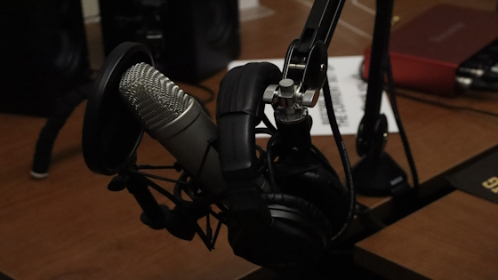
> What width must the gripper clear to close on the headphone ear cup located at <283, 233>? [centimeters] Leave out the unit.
8.9
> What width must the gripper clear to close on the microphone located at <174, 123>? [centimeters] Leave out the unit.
5.1
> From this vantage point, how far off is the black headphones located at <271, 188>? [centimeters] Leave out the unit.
84.8
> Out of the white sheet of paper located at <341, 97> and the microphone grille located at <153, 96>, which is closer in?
microphone grille
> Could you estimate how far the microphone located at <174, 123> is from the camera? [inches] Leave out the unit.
32.5
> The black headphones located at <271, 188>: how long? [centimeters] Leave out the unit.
18.1
